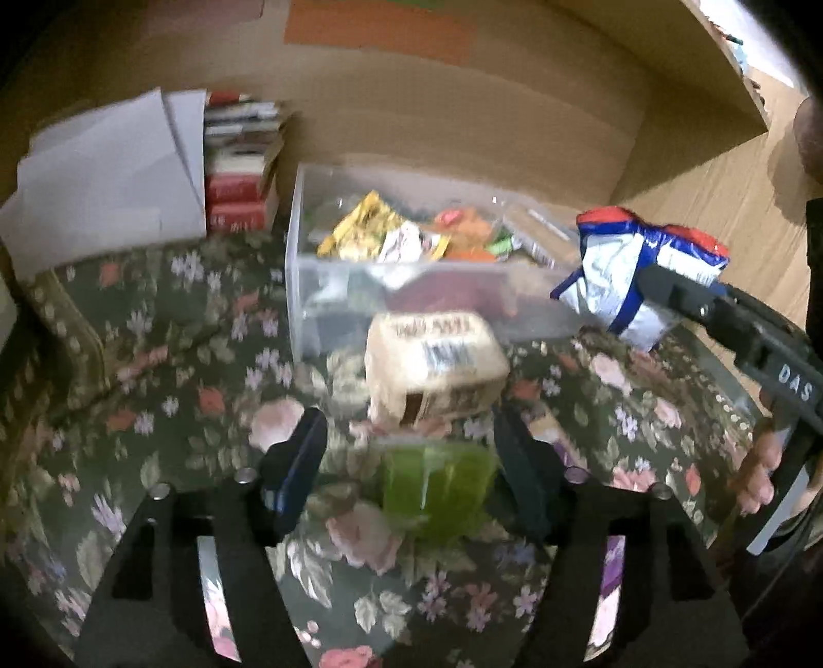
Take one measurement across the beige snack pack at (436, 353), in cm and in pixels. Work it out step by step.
Actual span ≈ 6.2 cm
Opposite edges: (435, 313), (439, 417)
Apparent span = √((439 − 435)² + (417 − 313)²) = 104 px
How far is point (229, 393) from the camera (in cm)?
16.1
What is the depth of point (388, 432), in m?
0.168
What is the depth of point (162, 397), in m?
0.138
